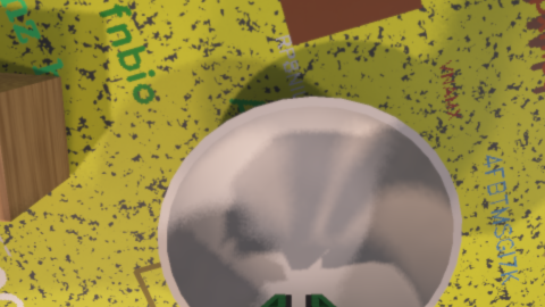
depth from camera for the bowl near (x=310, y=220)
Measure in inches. 6.6 inches
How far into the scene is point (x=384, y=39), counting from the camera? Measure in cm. 14.8 centimetres
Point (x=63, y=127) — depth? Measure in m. 0.157 metres
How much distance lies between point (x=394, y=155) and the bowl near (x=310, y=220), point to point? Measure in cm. 4.4 centimetres
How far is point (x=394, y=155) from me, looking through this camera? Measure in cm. 14.7 centimetres
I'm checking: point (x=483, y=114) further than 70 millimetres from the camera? Yep
